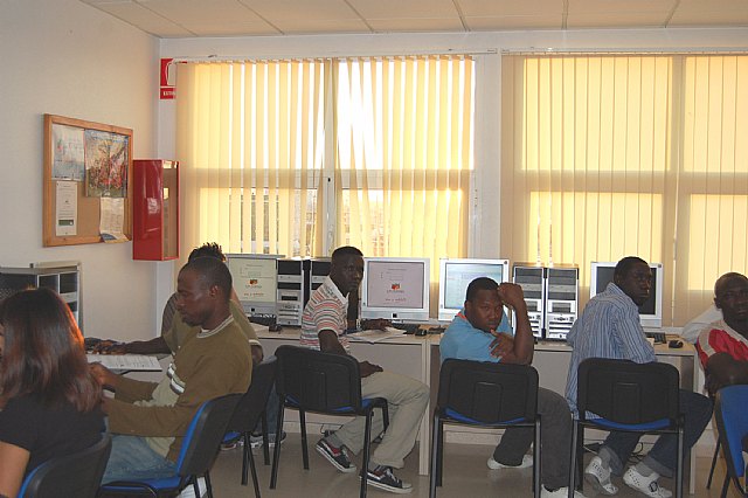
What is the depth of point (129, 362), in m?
3.867
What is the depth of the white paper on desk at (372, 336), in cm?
523.8
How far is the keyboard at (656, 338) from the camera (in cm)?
528.1
